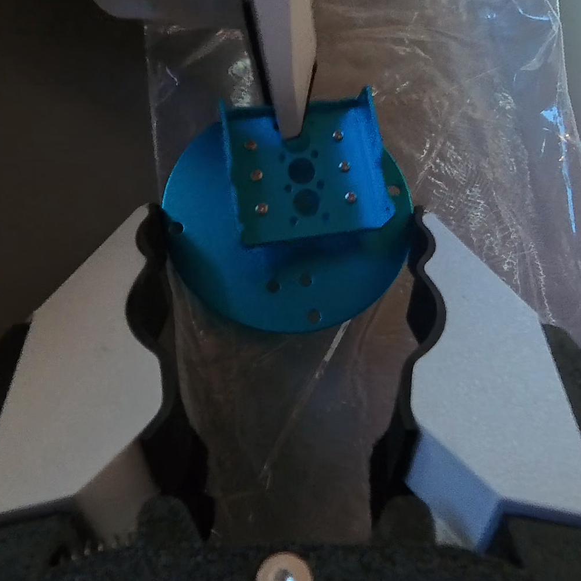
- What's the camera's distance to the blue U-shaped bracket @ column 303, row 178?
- 13.8 centimeters, roughly.
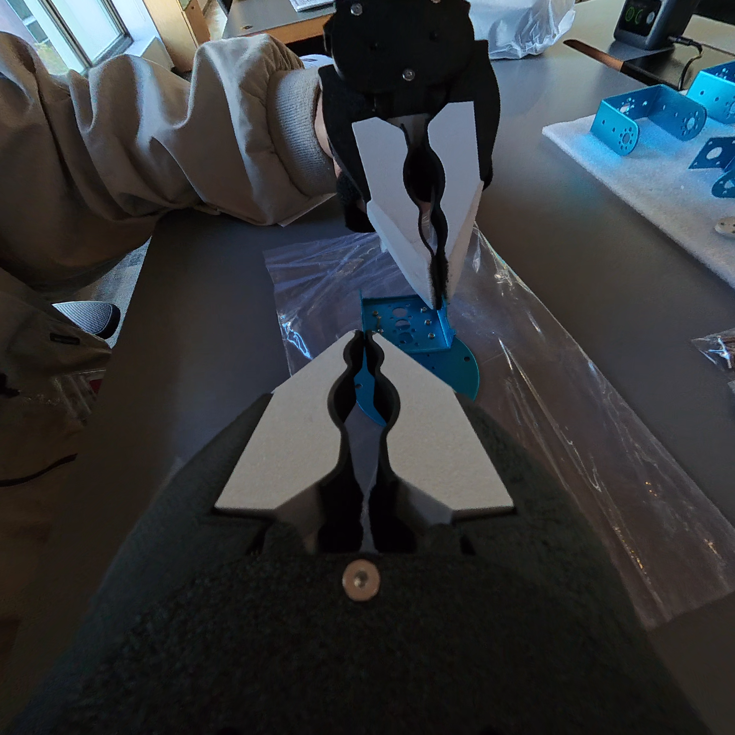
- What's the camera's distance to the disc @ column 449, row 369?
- 19.6 centimeters, roughly.
